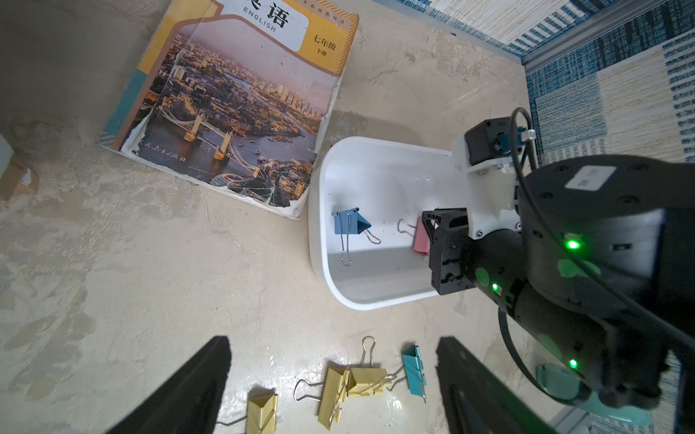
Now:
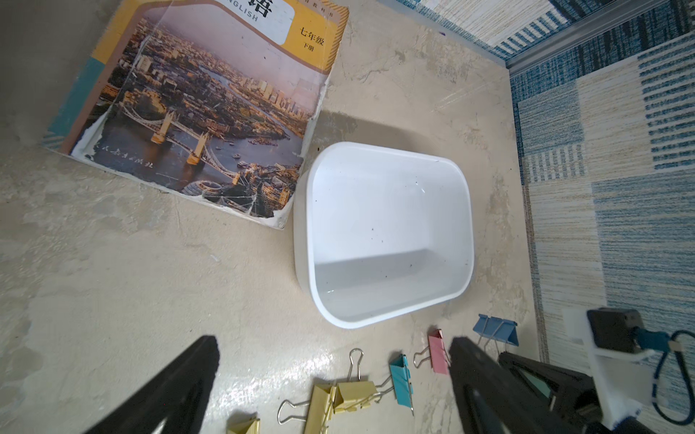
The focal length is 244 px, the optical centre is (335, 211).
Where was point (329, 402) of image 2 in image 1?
[343, 385]
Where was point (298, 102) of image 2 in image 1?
[312, 102]
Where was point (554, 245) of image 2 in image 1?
hidden
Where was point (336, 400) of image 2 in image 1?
[349, 384]
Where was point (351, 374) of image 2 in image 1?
[364, 361]
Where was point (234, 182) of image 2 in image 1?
[254, 175]
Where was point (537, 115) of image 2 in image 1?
[556, 111]
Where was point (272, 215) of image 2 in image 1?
[288, 205]
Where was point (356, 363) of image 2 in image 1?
[368, 350]
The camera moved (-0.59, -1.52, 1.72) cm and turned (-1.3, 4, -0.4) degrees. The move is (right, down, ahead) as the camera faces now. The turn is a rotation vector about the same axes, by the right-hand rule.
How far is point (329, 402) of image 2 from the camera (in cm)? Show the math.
In image 1: (343, 385)
Lens distortion: small, but non-square pixels can throw off triangulation
Depth by eye ~ 25.4 cm
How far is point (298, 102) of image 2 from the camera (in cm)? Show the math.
In image 1: (312, 102)
Lens distortion: small, but non-square pixels can throw off triangulation
Depth by eye ~ 25.9 cm
